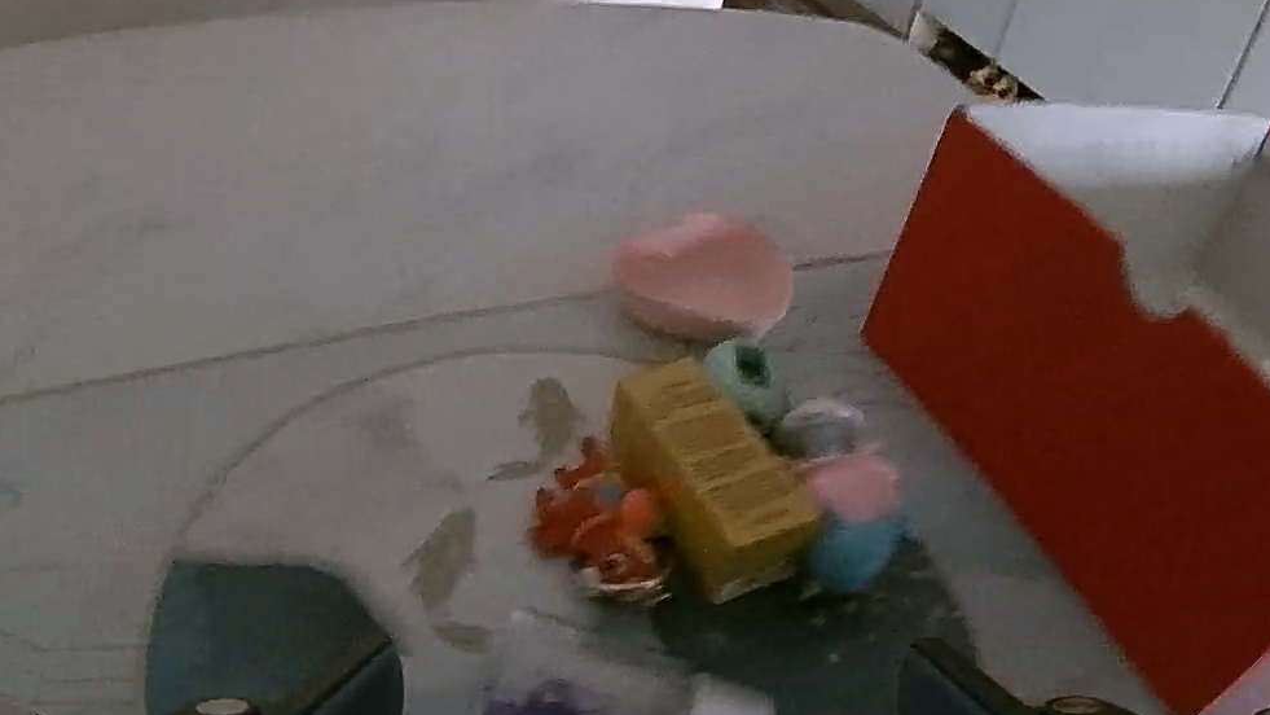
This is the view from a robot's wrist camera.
Input: For a two-finger grasp, how wide is the yellow box near (743, 514)? In centimeters, please. A rough figure will do. Digits only.
Output: 3
Input: Who's farther from the camera here, the yellow box near (743, 514) or the pink bowl near (708, 273)?
Output: pink bowl
Input: how long is the yellow box near (743, 514) actually, not in the image
In centimeters, please. A rough figure will do. Digits only.
Output: 7
Input: What's the length of the vector from the yellow box near (743, 514) to the pink bowl near (708, 273)? In centimeters, please. A rough figure will do. Digits only.
Output: 12
